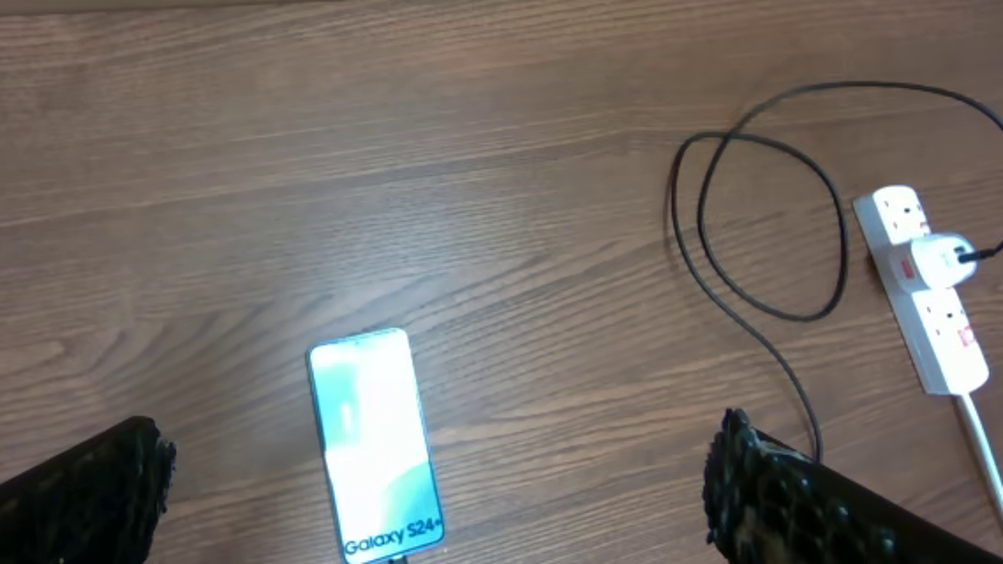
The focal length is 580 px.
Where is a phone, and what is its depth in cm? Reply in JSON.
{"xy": [364, 379], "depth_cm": 43.0}
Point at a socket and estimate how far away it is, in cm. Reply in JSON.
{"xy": [931, 318], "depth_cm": 55.3}
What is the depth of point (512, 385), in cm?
46.4
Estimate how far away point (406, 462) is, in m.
0.423
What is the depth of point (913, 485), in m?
0.534
